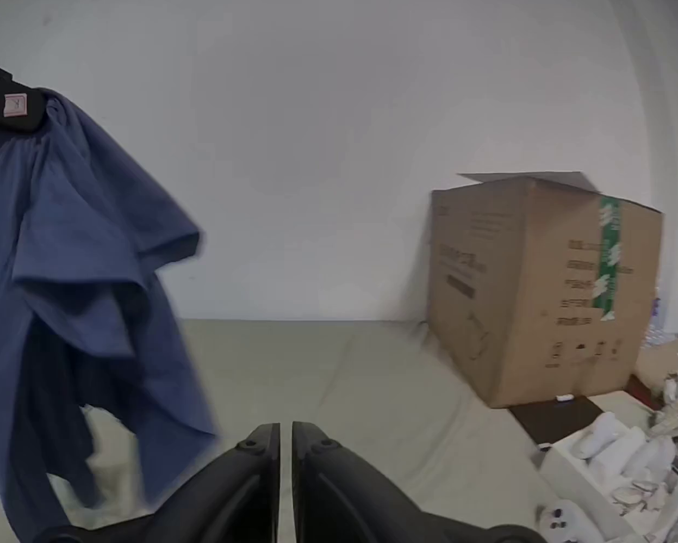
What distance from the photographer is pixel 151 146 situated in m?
1.044

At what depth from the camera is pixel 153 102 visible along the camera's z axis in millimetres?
1009

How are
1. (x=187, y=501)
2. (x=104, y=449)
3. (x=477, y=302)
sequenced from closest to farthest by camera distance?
(x=187, y=501), (x=104, y=449), (x=477, y=302)

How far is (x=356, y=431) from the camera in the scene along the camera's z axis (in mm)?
547

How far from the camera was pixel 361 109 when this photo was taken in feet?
3.480

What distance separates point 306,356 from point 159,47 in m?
1.404

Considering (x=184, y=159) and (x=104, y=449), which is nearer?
(x=104, y=449)

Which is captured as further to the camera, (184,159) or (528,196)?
(184,159)

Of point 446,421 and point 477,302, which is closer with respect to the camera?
point 446,421

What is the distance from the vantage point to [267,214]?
112.0 cm

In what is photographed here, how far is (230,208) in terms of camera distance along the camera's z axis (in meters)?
1.110

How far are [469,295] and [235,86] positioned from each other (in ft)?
3.590

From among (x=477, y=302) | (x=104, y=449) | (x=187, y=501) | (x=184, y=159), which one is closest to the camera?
(x=187, y=501)

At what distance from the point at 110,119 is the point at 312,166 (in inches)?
36.92

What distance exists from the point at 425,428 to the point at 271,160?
3.251ft

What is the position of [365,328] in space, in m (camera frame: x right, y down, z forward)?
(0.097, 0.204, 1.100)

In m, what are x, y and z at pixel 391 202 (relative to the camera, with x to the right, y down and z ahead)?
(0.197, -0.255, 1.131)

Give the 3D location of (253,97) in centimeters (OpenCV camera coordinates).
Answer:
(-29.9, -67.4, 103.4)

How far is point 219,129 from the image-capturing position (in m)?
1.052

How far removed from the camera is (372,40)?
100.3 cm

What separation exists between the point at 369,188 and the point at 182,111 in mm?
799

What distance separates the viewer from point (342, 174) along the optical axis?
3.630 ft

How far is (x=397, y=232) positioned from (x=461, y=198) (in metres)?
0.323
